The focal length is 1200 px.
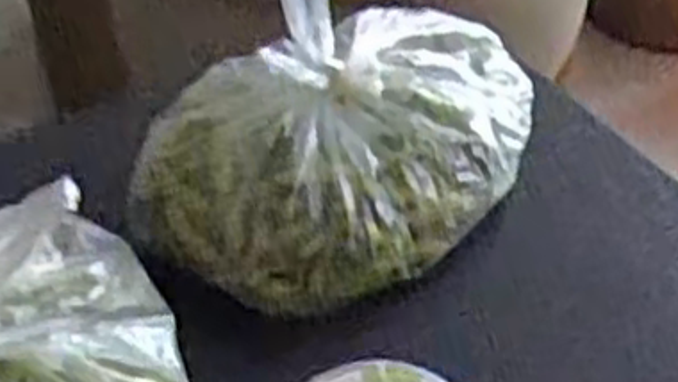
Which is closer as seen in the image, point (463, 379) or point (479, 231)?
point (463, 379)

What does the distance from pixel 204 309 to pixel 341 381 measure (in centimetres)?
12.0

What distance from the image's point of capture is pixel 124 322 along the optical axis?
605 millimetres

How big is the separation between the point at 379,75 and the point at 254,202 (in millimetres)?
108

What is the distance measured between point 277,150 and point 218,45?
65.6 centimetres

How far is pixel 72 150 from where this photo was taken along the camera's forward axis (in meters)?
0.977

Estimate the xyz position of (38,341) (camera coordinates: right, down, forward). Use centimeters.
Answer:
(-14.2, 7.1, 56.2)

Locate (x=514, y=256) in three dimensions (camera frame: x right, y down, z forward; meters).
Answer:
(0.104, 0.039, 0.710)

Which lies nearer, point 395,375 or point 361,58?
point 395,375

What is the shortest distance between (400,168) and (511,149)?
0.087m

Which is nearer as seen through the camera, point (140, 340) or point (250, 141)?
point (140, 340)

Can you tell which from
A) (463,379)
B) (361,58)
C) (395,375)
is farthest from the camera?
(361,58)

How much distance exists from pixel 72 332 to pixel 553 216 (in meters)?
0.306

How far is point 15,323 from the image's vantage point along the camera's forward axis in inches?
22.08

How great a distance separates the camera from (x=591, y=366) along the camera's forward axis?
0.648m

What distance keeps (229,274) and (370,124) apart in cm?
12.0

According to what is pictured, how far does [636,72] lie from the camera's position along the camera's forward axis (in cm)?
203.4

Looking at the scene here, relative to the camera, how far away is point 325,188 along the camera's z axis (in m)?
0.683

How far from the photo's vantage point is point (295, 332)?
669 millimetres

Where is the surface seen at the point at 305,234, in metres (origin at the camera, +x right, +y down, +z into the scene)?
(-0.019, 0.025, 0.676)

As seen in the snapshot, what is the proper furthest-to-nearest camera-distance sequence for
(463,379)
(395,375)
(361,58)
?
(361,58), (463,379), (395,375)

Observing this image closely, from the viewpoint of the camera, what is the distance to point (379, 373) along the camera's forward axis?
1.861ft

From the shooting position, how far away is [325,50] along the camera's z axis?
71.7 centimetres
